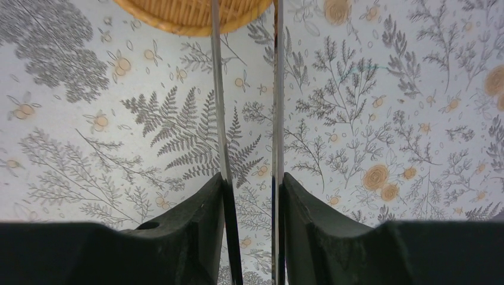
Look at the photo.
How far ahead, along the approach direction, is the woven plate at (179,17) from the gripper fingers?
Around 138mm to go.
Please report the left/right offset of the woven plate from the gripper.
Roughly 63mm to the left for the woven plate.
